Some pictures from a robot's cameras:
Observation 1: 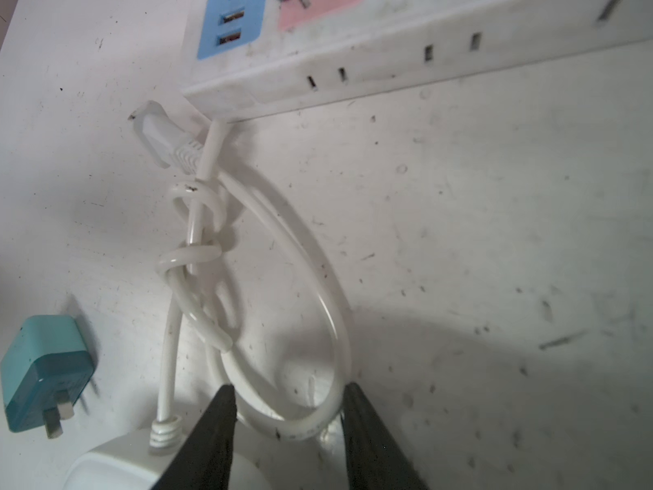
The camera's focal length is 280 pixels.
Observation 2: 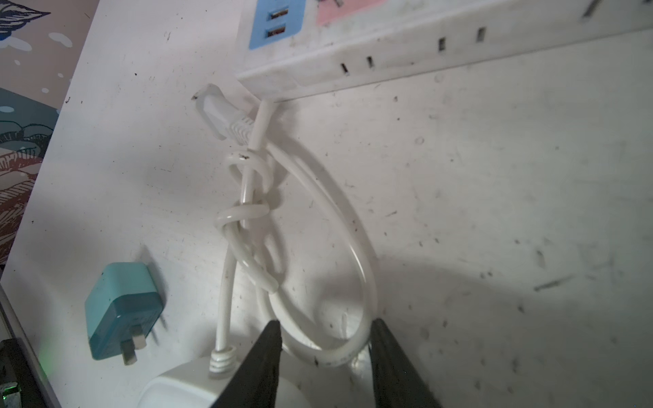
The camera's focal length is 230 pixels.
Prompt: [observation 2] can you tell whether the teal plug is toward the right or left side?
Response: left

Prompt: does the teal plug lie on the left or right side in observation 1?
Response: left

